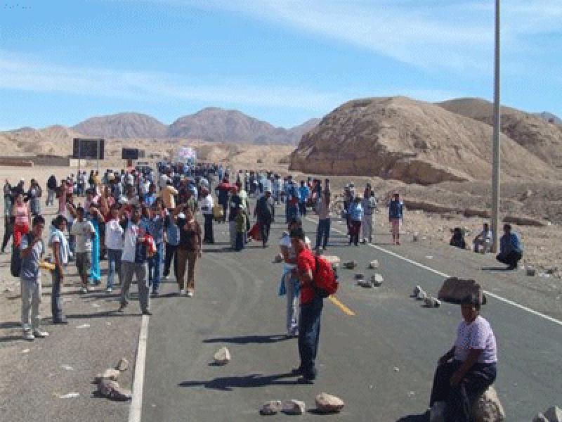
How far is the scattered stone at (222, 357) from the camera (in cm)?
966.4
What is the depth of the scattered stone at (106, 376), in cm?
880.5
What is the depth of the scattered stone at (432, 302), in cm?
1388.3
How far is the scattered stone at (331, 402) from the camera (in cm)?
793.0
